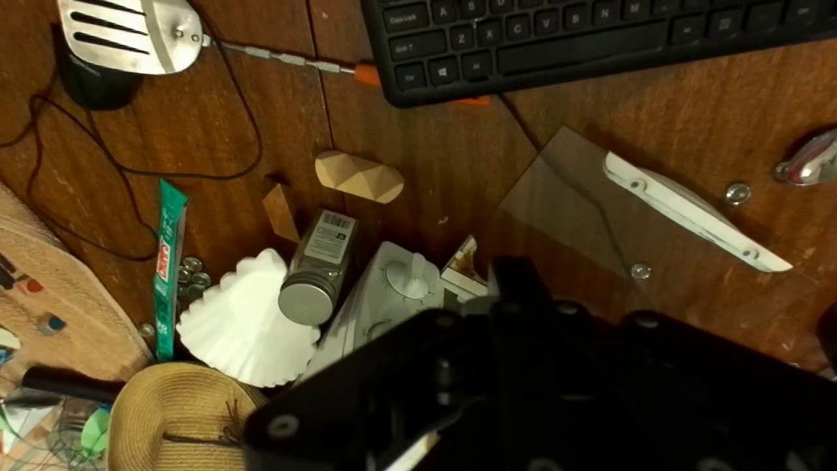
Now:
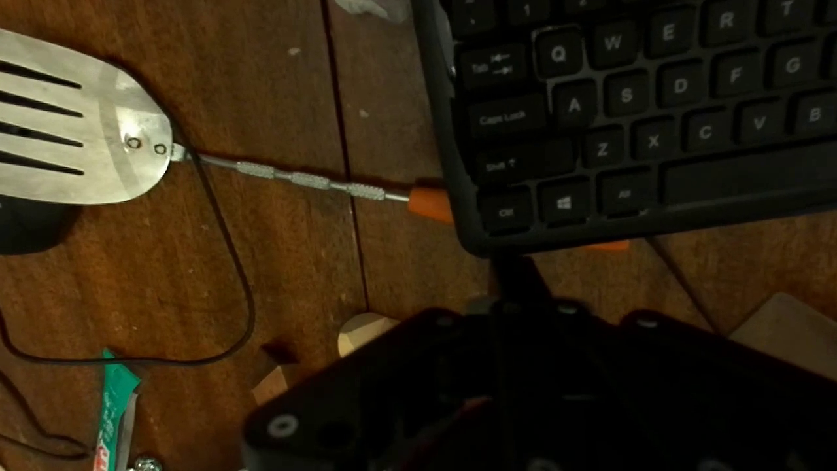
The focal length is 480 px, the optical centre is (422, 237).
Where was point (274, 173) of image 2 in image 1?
[270, 54]
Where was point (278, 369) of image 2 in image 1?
[278, 186]
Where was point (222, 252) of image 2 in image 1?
[237, 109]
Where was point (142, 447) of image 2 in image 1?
[188, 251]
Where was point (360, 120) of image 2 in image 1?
[323, 20]
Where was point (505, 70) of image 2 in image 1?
out of view
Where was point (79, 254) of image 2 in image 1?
[141, 112]
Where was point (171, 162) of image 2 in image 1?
[202, 47]
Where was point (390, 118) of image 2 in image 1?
[341, 18]
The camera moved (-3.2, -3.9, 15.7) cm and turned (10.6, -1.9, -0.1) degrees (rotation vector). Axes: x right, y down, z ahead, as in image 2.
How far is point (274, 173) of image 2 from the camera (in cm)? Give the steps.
Match in image 1: (270, 54)
Lens distortion: small
With the camera's turn undone = (270, 54) rotated by (-10.6, 1.9, 0.1) degrees = (295, 151)
Shift in y = 151 - 173 = -22 px
Pixels from centre = 151 - 237 = -86 px
Depth = (focal length * move down - pixels from centre * move ahead) / shift = (480 * (-3.9) - (-86) * 15.7) / (-22) = (-1872 - (-1350.2)) / (-22) = -521.8 / (-22) = 23.7 cm
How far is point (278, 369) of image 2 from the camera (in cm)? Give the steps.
Match in image 1: (278, 186)
Lens distortion: small
With the camera's turn undone = (278, 186) rotated by (-10.6, 1.9, 0.1) degrees = (296, 275)
Shift in y = 275 - 369 = -94 px
Pixels from centre = 275 - 237 = 38 px
Depth = (focal length * move down - pixels from centre * move ahead) / shift = (480 * (-3.9) - 38 * 15.7) / (-94) = (-1872 - 596.6) / (-94) = -2468.6 / (-94) = 26.3 cm
